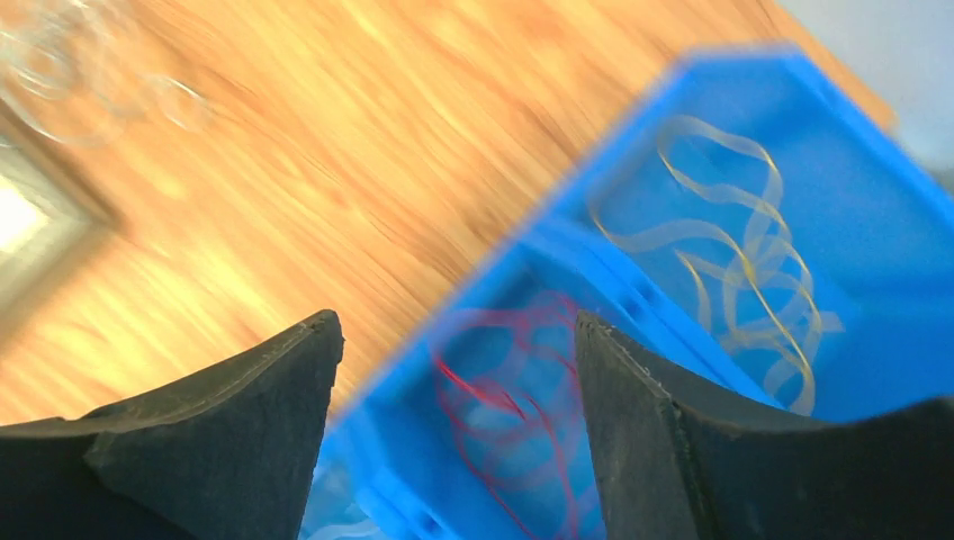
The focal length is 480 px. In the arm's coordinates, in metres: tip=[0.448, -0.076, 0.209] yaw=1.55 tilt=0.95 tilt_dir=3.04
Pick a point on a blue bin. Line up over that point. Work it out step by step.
Blue bin: at (865, 210)
Going straight down, the gripper lands at: (440, 313)
Gap right in the image ≈ 0.249 m
Gap up in the image ≈ 0.057 m
Image right, in the arm's axes = (cos(yaw), sin(yaw)) = (cos(1.55), sin(1.55)) = (0.021, 1.000)
Image up, in the arm's axes = (-sin(yaw), cos(yaw)) = (-1.000, 0.021)
Move = gap right × image right + gap up × image up = 0.249 × (0.021, 1.000) + 0.057 × (-1.000, 0.021) = (-0.052, 0.250) m
New position = tip + move = (0.448, -0.076) + (-0.052, 0.250) = (0.396, 0.174) m
Distance to move = √((-0.052)² + 0.250²) = 0.255 m
Lined up before the move (within 0.02 m)? 0.255 ≥ 0.02, so no
